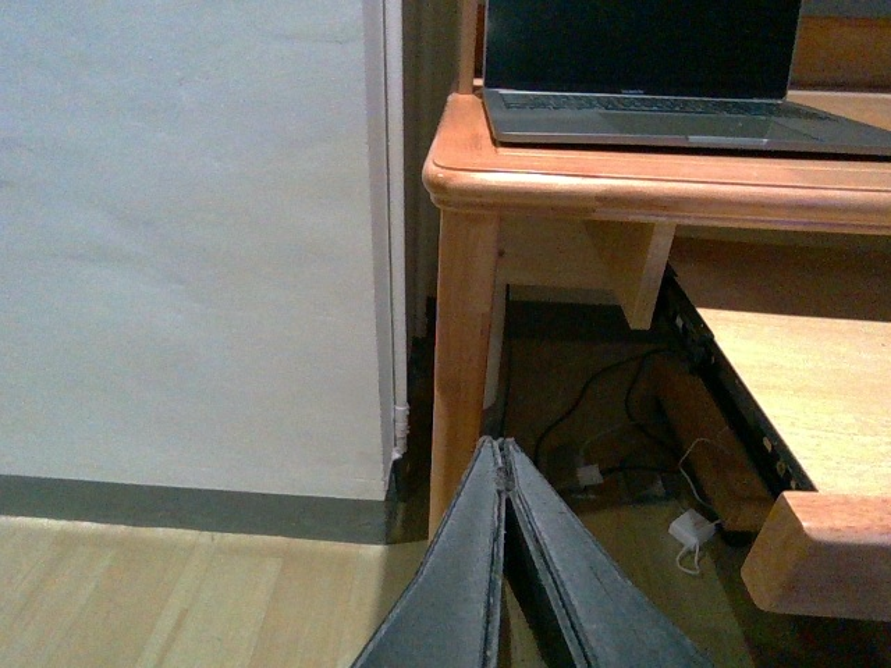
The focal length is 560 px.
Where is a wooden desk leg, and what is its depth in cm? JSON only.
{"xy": [468, 235], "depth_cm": 34.8}
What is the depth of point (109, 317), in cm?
74.5
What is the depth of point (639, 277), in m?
0.356
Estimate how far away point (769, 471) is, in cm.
24.4
